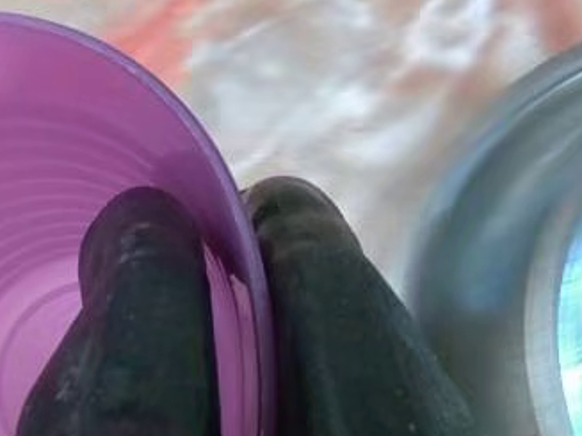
[request] farther from camera: the surface at <36, 182> or the surface at <513, 104>?
[reply] surface at <513, 104>
[request] Tell me how far into the scene the surface at <342, 193> sits, measured from the camera. Answer in centimeters. Round it. Number only.
[reply] 21
[request] Between the surface at <291, 120> and the surface at <563, 315>, which is nearer the lens?
[reply] surface at <563, 315>
[request] Depth of the surface at <141, 210> from the viewer, in centimeters? Round it. Number only.
[reply] 8
[request] please estimate depth for the surface at <80, 171>
Answer in centimeters. Round it. Number only.
[reply] 12
[request] How far are the surface at <141, 210> and the surface at <342, 193> from each other, in centimeters? Round it. Number only.
[reply] 13
[request] I'm wondering how far the surface at <36, 182> is from the surface at <80, 171>. Answer in centimeters. Round it. Number only.
[reply] 1
